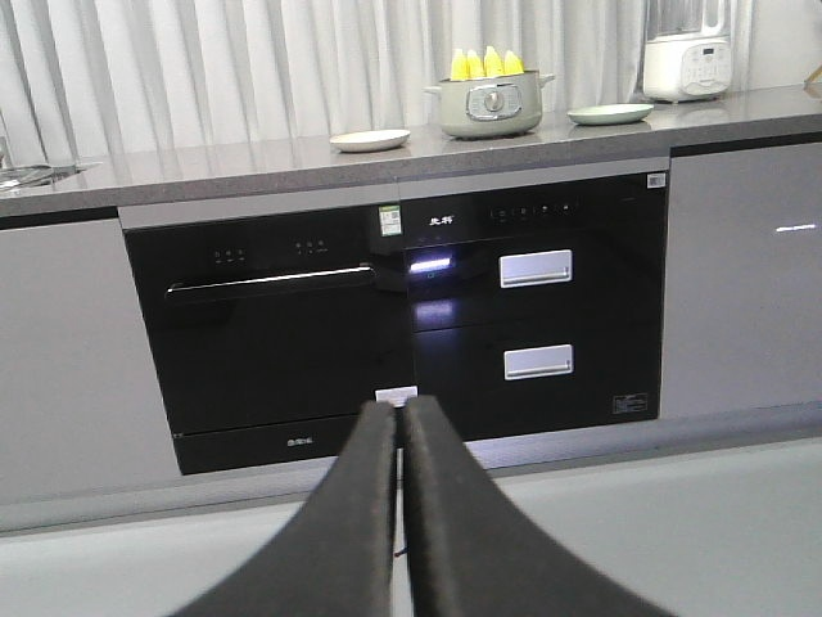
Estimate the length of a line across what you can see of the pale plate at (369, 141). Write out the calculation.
True size ~ 17.9 cm
Edges: (330, 141), (406, 141)
Size in pixels = 406 - 330 = 76 px
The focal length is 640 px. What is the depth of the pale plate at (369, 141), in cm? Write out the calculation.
Distance = focal length * true size / size in pixels = 640 * 17.9 / 76 = 150.7 cm
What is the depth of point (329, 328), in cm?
144.8
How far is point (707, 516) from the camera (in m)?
1.410
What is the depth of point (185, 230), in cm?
135.2
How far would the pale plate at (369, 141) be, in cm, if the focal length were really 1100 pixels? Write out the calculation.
Distance = focal length * true size / size in pixels = 1100 * 17.9 / 76 = 259.1 cm
